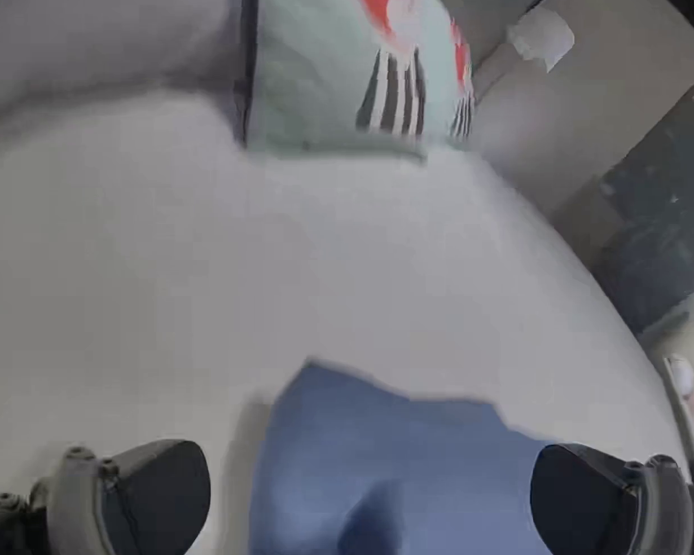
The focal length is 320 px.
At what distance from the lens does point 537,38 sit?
1.346 m

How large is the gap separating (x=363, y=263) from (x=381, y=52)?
0.955 feet

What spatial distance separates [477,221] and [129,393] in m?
0.588

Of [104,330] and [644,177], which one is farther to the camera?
[644,177]

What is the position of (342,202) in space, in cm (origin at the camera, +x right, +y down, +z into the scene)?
(-0.5, -8.4, 35.4)

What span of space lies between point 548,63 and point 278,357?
228.9cm

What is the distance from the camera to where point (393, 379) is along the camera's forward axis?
0.234 m

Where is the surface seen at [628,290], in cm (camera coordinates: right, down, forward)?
(257.6, 8.3, 218.4)

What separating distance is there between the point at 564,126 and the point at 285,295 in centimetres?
283.5

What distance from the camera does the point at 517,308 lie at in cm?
42.7

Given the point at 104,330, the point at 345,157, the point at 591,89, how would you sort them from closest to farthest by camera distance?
the point at 104,330 → the point at 345,157 → the point at 591,89

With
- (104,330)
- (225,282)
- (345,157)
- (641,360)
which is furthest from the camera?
(641,360)

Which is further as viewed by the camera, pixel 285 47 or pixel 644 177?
pixel 644 177

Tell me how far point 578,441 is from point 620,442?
7.56 inches

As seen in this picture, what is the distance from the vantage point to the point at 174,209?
228 mm

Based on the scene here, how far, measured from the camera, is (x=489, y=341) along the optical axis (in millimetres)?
333

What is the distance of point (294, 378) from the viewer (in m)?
0.193

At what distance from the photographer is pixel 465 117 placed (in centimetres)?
82.3

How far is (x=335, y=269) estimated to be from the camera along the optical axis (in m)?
0.279

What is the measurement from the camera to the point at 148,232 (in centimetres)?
20.3

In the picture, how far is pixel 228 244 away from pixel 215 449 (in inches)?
5.81

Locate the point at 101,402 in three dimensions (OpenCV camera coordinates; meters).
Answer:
(-0.128, 0.061, 0.126)
